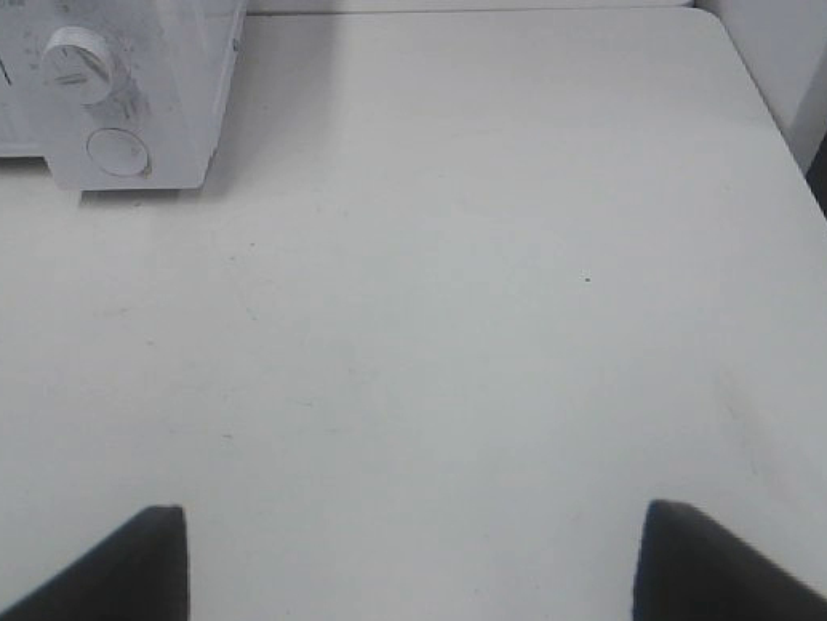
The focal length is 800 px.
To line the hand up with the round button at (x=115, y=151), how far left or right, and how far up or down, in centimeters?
Left 17.2 centimeters and up 1.3 centimeters.
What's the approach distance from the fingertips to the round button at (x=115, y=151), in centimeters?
About 40.3 centimeters.
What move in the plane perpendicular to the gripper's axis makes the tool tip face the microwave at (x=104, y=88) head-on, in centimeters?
Left 15.9 centimeters and up 5.1 centimeters.
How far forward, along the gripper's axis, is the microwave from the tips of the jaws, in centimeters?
About 36.2 centimeters.
